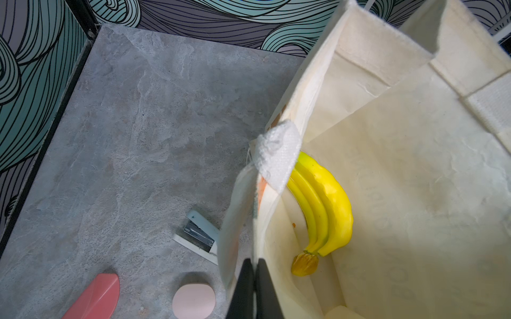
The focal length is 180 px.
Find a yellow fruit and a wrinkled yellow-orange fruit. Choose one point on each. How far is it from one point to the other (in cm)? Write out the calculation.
Yellow fruit: at (316, 174), depth ≈ 25.6 cm
Wrinkled yellow-orange fruit: at (304, 266), depth ≈ 28.5 cm
Offset across the image ≈ 13.9 cm
Depth offset = 28.5 - 25.6 = 2.9 cm
Straight-line distance = √(offset across the image² + depth offset²) = √(13.9² + 2.9²) = 14.2 cm
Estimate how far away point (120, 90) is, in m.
0.38
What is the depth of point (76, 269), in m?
0.26
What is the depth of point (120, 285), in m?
0.26
